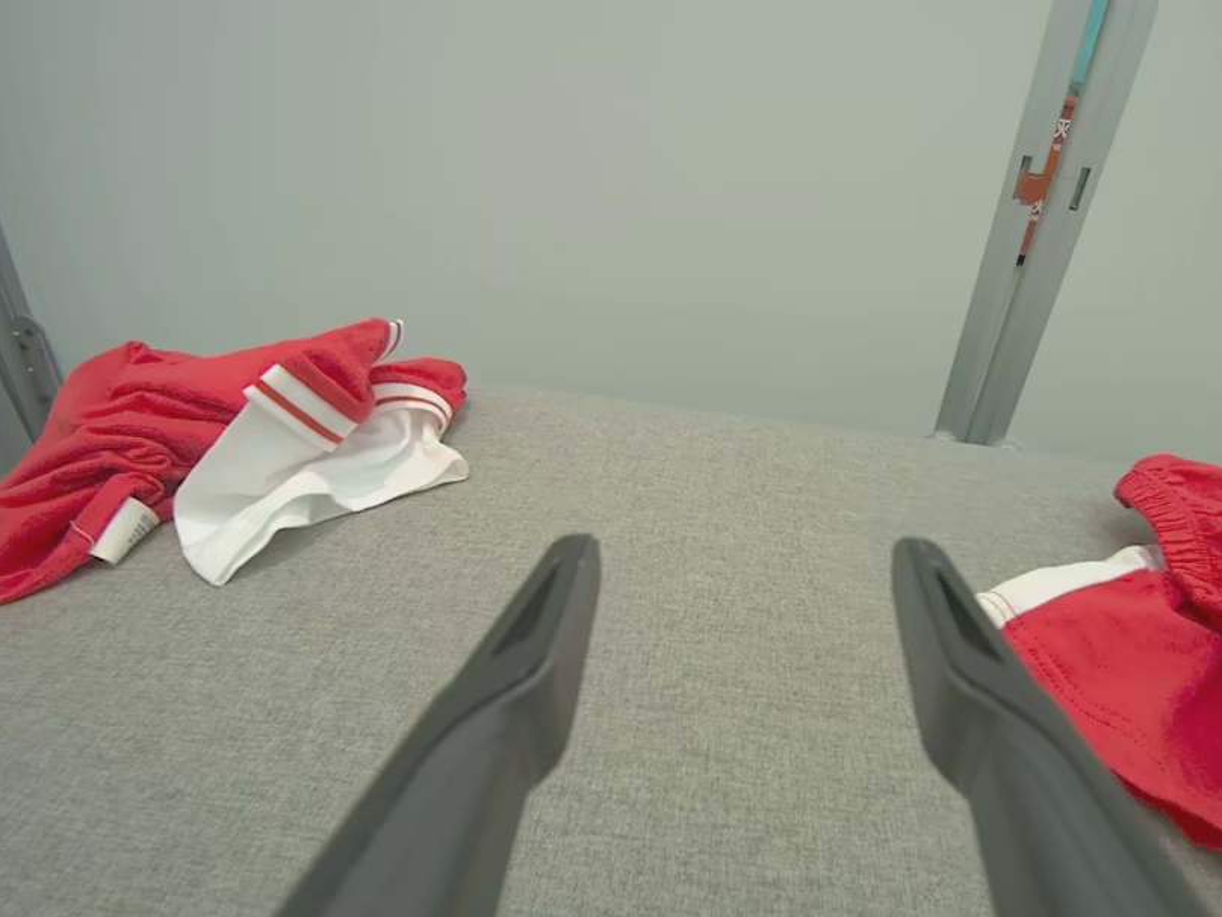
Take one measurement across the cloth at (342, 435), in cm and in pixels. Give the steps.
Real size ≈ 14.6 cm
Opposite edges: (173, 509), (463, 383)
Size in pixels = √((463 - 173)² + (509 - 383)²) = 316 px
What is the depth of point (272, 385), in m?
0.28
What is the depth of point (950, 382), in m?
0.73
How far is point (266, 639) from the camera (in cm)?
25.1
